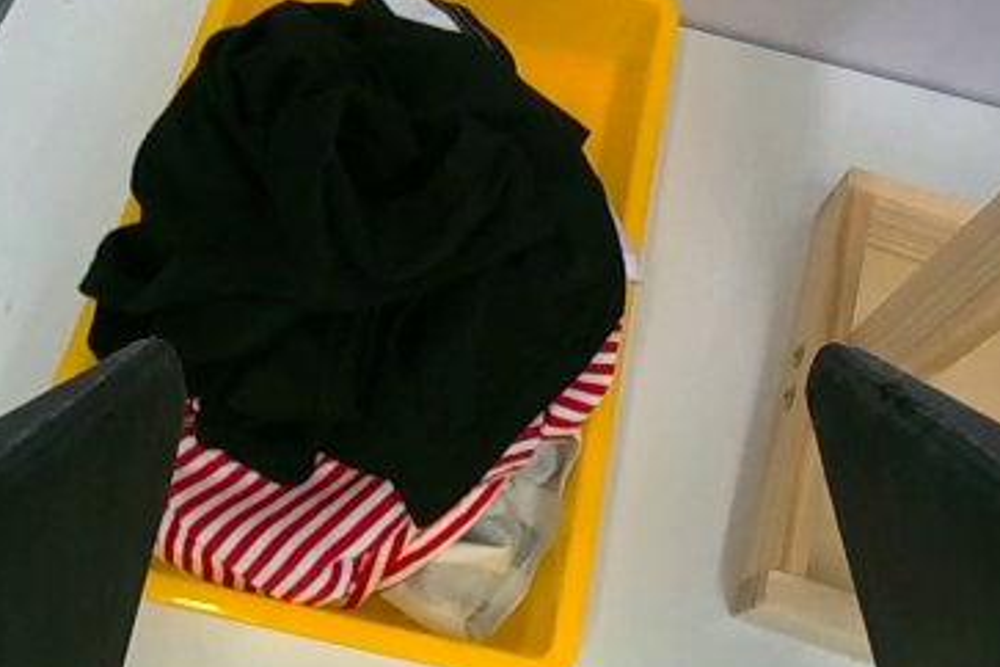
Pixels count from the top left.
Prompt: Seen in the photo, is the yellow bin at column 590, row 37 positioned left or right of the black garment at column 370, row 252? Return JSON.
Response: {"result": "right"}

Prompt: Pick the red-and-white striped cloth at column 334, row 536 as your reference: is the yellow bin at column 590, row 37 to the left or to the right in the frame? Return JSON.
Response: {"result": "right"}

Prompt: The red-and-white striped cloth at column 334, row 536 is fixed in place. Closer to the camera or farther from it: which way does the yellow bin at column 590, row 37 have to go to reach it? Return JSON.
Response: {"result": "closer"}

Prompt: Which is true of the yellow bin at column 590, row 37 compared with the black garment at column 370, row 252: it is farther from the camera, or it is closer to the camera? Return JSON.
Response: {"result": "farther"}

